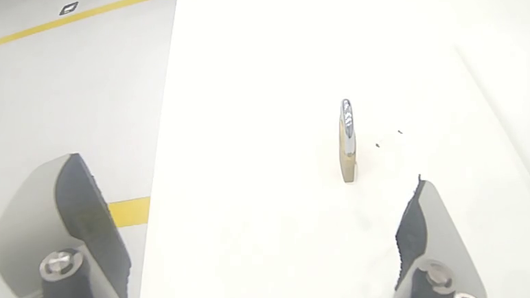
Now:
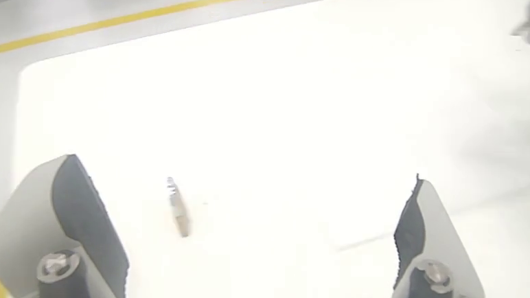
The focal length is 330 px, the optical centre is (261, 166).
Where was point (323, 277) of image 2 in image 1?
out of view
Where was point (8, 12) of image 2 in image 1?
out of view
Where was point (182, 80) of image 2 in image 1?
out of view
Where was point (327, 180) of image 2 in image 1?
out of view
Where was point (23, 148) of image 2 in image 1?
[176, 63]
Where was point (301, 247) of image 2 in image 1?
[520, 226]
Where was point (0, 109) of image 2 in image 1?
[156, 49]
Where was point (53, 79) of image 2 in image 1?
out of view
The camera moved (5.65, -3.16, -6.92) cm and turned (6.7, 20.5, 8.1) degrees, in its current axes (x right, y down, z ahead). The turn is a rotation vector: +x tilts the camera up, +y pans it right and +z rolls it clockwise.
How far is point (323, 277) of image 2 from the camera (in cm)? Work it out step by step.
Same point in image 1: out of view, so can't triangulate
Depth by eye ≈ 31.2 cm
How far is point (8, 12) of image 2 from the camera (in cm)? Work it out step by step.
Same point in image 1: out of view, so can't triangulate
Depth by eye ≈ 216.1 cm
